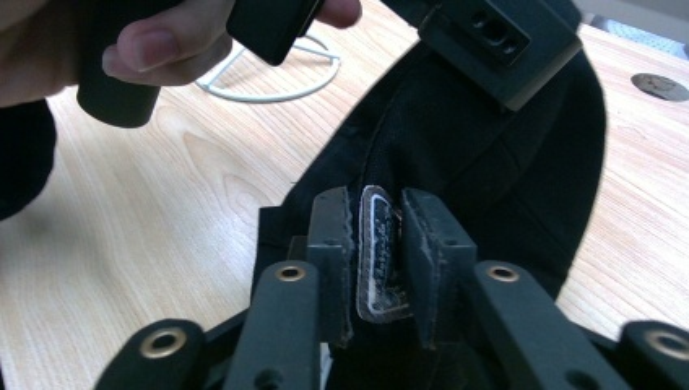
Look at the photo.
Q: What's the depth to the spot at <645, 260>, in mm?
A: 202 mm
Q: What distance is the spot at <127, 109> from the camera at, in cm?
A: 15.2 cm
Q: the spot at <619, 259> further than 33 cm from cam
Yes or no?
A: no
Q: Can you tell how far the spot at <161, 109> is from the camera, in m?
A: 0.273 m
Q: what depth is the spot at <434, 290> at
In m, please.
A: 0.077 m
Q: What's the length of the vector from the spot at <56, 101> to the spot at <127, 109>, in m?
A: 0.178 m
